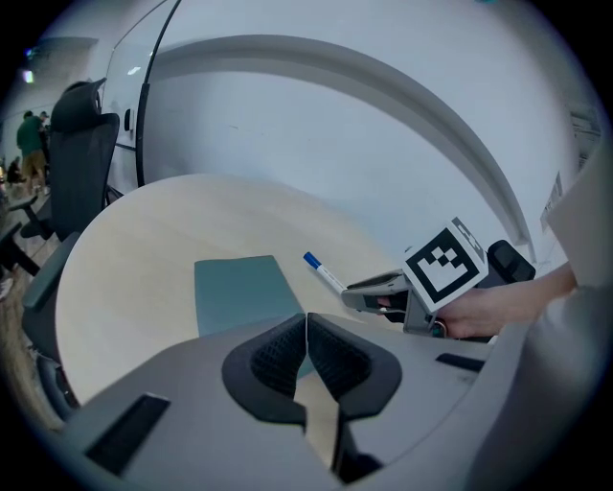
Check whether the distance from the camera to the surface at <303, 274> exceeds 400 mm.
no
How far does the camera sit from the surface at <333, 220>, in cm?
67.2 cm
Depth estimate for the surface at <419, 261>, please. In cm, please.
11.7 cm
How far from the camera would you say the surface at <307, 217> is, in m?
0.589 m
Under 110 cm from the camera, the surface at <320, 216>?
yes
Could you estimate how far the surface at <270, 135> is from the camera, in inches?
29.8 in
